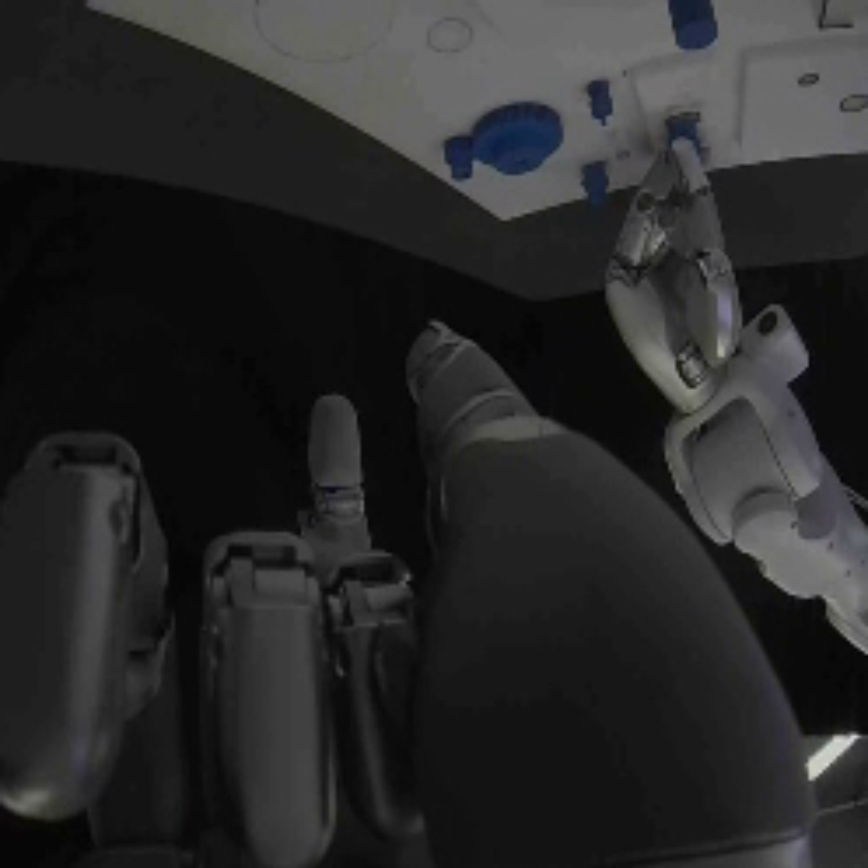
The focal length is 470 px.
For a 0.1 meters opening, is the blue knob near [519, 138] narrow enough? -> Yes.
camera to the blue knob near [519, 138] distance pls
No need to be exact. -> 0.26 meters.
